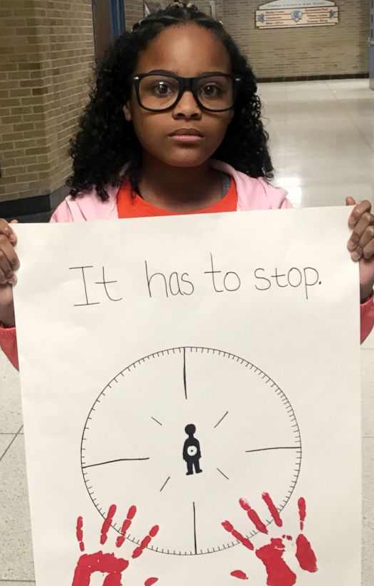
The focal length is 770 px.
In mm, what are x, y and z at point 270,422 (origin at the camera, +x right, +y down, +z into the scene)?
(132, 206, 1210)

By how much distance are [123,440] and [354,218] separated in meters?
0.50

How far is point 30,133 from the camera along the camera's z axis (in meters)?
6.84

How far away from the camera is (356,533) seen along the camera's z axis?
122 centimetres

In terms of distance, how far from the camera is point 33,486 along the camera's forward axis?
1186mm

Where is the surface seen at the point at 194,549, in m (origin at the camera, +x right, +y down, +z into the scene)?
(0.01, 0.41, 1.22)

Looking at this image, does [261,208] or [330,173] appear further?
[330,173]

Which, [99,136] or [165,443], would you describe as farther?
[99,136]

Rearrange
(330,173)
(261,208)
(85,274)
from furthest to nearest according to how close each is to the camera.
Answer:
1. (330,173)
2. (261,208)
3. (85,274)

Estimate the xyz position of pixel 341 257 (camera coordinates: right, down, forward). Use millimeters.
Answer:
(239, -55, 1187)

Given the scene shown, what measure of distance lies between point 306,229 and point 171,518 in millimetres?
503

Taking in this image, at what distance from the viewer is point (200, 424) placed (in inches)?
47.6

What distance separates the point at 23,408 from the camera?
3.89ft

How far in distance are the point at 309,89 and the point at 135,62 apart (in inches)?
791

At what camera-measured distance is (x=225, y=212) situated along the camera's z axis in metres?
1.25

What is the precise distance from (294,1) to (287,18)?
56cm

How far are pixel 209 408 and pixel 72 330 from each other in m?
0.25

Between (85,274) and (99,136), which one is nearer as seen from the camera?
(85,274)

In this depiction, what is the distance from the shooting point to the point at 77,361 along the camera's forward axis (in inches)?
46.8

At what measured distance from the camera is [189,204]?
1380 mm

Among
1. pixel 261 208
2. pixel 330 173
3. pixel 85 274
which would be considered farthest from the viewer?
pixel 330 173

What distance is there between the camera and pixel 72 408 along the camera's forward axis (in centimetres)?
119

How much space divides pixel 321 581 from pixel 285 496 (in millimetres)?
147
